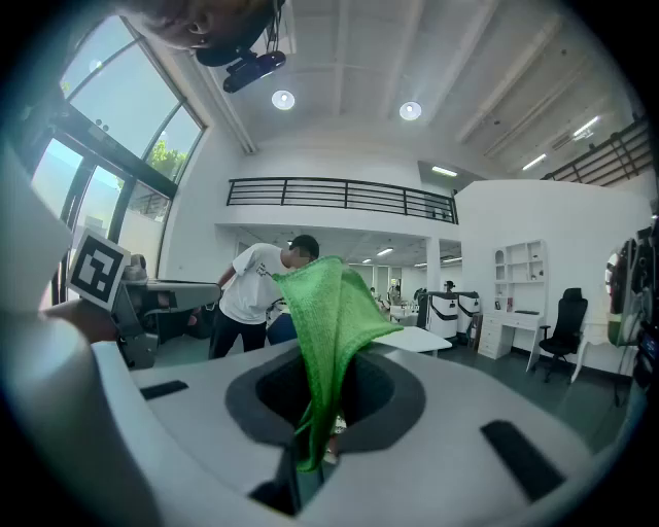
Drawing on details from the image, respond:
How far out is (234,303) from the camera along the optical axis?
1146mm

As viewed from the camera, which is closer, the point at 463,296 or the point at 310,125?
the point at 463,296

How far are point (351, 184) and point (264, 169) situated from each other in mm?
2335

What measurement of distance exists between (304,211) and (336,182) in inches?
43.99

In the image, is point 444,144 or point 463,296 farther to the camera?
point 444,144

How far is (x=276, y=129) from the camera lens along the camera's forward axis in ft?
11.36

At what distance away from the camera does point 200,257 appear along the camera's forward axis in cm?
288.6

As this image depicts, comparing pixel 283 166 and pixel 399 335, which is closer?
pixel 399 335

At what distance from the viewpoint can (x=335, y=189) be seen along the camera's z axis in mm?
3505

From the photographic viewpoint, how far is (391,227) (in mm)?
3245

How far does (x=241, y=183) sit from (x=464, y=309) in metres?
5.91

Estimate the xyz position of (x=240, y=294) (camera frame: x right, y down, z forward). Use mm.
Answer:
(-713, 266, 1145)

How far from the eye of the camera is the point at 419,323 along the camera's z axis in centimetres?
274.3

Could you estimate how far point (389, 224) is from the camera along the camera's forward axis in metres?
3.25

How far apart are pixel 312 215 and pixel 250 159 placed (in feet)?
8.69

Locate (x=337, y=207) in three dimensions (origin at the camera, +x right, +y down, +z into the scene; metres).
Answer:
(0.185, -1.204, 3.309)

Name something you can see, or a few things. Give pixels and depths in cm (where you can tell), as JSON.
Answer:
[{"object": "black office chair", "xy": [563, 324]}, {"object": "black-railed balcony", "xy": [341, 194], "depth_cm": 347.8}, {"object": "white shelf", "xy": [512, 269]}]

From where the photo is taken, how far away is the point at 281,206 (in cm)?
325.0
